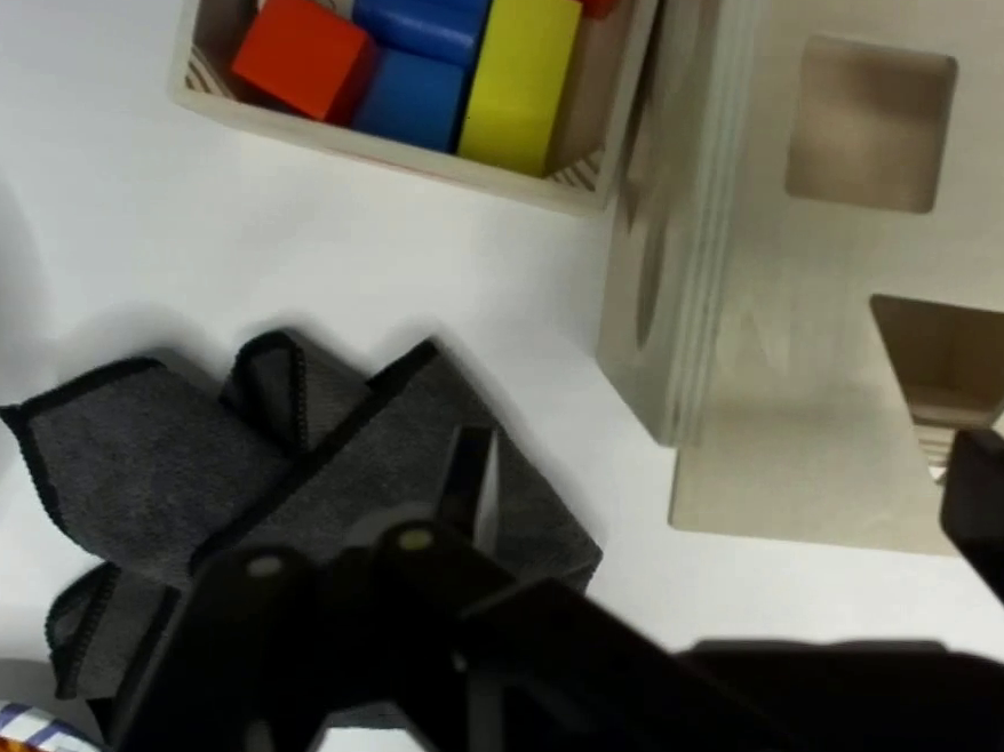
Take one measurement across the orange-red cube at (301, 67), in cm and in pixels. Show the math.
Actual size ≈ 3.0 cm
Edge pixels: (281, 101), (334, 13)
Size in pixels = √((334 - 281)² + (101 - 13)²) = 103 px
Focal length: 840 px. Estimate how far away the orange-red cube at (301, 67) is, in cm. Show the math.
Depth = focal length × actual size / size in pixels = 840 × 3.0 / 103 = 24.5 cm
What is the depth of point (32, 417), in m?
0.286
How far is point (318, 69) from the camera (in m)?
0.243
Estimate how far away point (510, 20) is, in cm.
27.3
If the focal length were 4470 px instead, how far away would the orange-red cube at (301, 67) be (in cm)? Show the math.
Depth = focal length × actual size / size in pixels = 4470 × 3.0 / 103 = 130.2 cm
